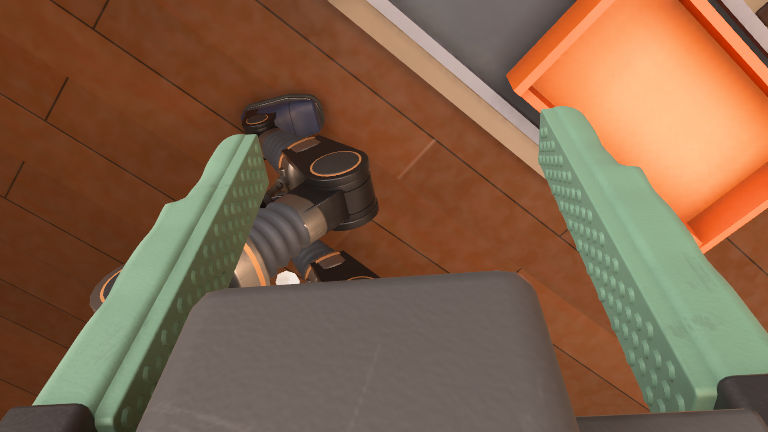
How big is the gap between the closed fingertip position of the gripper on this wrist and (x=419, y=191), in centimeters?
129.3

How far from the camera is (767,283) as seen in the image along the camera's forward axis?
1595 millimetres

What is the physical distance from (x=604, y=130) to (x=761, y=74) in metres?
0.080

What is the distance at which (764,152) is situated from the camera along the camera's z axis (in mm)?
342

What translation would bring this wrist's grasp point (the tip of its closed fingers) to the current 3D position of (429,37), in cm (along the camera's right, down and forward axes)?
(2.0, -7.5, 13.7)

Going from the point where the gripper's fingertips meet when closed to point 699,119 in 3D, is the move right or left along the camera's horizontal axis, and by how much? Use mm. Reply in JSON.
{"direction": "right", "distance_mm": 179}

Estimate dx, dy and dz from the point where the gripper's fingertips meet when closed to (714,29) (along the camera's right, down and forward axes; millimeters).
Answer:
(161, -73, 117)

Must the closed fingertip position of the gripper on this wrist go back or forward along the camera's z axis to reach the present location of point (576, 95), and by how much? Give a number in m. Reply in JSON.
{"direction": "forward", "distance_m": 0.158}

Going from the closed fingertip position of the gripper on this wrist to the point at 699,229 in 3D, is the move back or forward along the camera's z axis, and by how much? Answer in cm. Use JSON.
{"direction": "forward", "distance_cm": 19.1}

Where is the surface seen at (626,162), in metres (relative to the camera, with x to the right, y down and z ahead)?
(0.148, -0.033, 0.347)

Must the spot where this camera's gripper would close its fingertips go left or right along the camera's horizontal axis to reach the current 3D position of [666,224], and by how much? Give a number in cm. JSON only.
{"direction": "right", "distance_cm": 4.8}

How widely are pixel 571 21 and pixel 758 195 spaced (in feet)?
0.528

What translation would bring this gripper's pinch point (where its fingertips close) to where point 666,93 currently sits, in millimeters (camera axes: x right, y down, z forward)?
(156, -49, 156)

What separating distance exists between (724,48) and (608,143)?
0.248ft

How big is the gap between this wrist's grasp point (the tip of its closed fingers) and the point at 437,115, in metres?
1.204

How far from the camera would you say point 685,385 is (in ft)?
0.259

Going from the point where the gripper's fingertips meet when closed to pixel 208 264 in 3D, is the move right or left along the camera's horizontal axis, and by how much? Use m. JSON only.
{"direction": "left", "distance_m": 0.042}

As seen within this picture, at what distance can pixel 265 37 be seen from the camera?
125.5 cm

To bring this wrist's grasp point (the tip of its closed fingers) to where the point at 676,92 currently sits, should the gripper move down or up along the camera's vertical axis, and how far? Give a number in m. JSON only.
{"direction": "up", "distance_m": 0.050}

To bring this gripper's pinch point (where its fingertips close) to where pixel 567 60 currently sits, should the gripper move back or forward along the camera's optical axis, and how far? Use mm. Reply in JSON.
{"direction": "forward", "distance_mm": 147}
